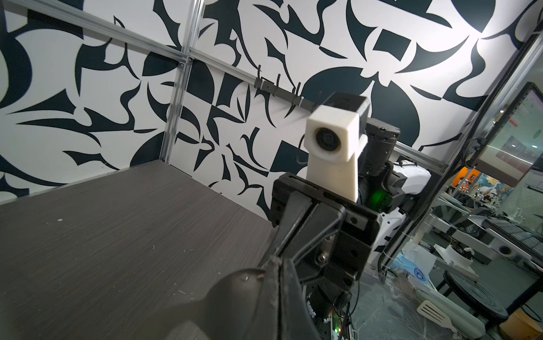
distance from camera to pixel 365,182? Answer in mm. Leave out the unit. 233
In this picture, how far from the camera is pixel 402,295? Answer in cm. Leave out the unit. 67.6
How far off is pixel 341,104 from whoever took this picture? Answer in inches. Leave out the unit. 5.4
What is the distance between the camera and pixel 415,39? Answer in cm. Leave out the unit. 59.2
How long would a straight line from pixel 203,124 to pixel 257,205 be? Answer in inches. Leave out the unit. 15.8
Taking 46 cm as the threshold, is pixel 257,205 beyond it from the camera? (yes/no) yes
